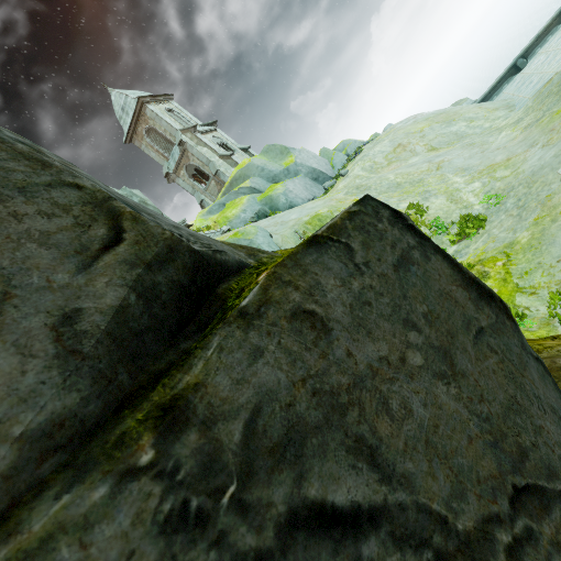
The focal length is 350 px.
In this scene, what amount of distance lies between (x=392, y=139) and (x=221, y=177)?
19.4m

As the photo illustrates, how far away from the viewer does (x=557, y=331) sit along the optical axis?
228 inches

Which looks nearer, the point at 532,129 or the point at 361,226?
the point at 361,226

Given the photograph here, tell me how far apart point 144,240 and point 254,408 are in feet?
1.98

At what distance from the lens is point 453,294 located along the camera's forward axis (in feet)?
5.22

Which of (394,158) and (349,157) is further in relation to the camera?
(349,157)

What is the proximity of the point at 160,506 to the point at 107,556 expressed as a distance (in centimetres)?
10

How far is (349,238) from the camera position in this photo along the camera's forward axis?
1.45 metres

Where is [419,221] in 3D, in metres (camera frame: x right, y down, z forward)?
(5.23, -2.23, 12.69)

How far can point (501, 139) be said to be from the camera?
14.5m

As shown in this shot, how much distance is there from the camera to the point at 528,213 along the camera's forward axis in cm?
902

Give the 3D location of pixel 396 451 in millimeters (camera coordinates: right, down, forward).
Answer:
(343, 495, 1039)

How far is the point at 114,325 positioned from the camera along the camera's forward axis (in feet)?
3.05

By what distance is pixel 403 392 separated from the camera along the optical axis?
1160 millimetres

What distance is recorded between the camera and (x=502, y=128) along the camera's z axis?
1604cm

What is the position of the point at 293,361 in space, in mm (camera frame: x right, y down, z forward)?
(41, 233, 1051)

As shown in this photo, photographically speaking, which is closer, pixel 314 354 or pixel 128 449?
pixel 128 449

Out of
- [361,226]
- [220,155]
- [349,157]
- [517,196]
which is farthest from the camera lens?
[220,155]

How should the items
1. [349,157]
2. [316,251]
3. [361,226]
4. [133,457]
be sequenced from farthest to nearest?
[349,157], [361,226], [316,251], [133,457]

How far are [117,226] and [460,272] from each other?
1.55 metres

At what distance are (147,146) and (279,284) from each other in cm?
4369

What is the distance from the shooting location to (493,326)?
164 centimetres

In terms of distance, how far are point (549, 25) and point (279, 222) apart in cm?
2315
